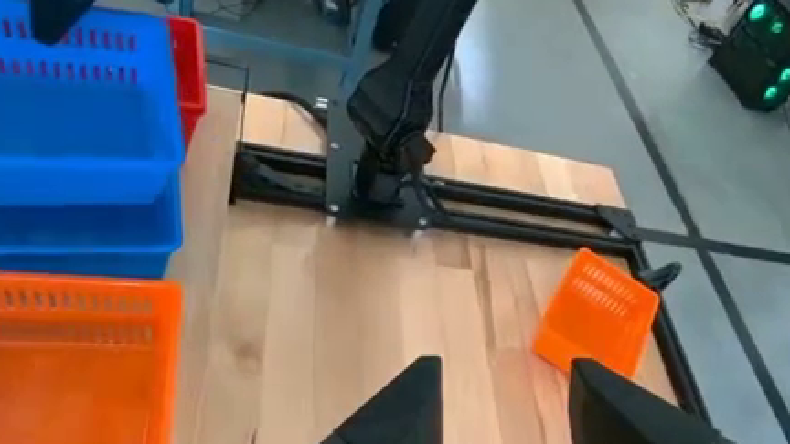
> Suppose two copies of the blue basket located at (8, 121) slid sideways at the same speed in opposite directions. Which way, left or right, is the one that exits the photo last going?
right
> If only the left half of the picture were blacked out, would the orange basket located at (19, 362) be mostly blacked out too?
yes
